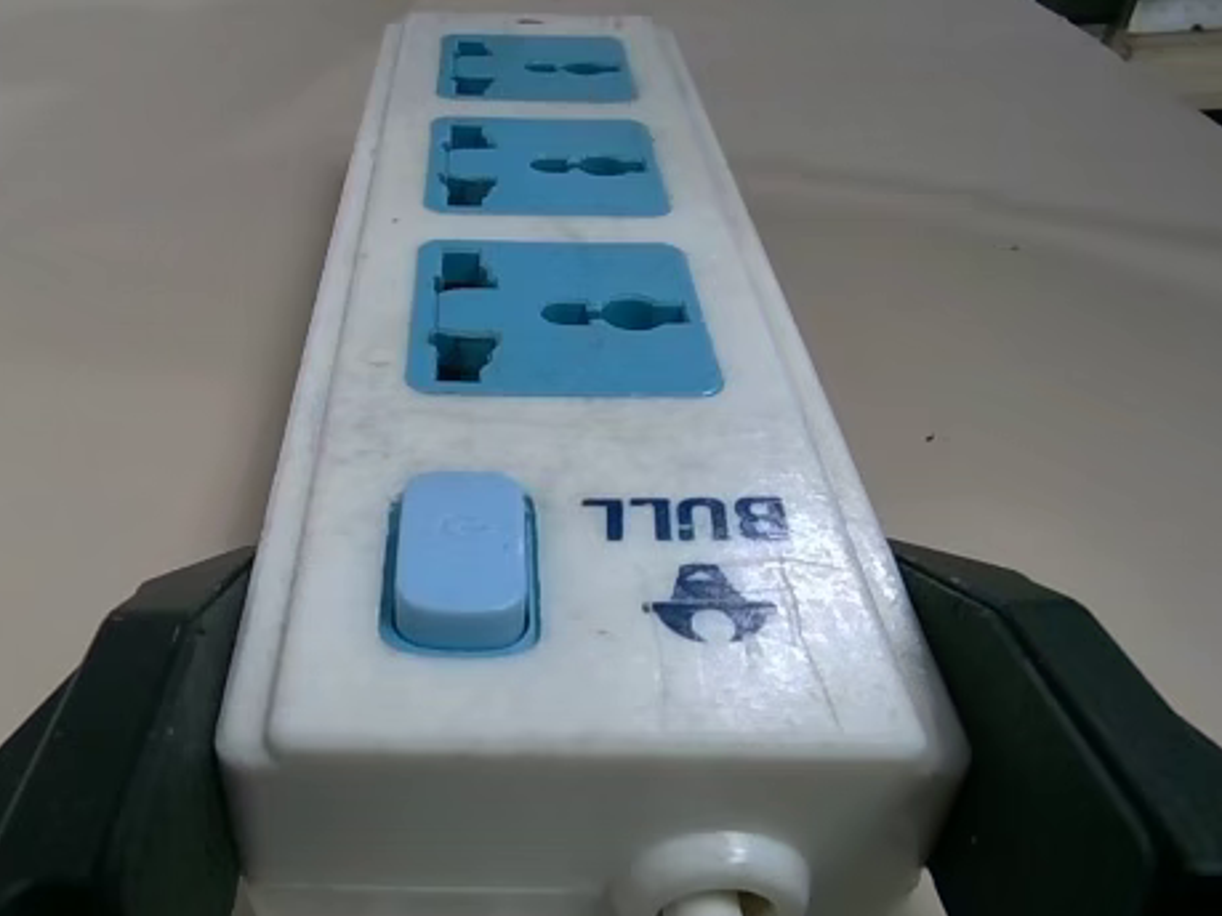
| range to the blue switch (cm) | 8.4 |
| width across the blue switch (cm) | 1.2 |
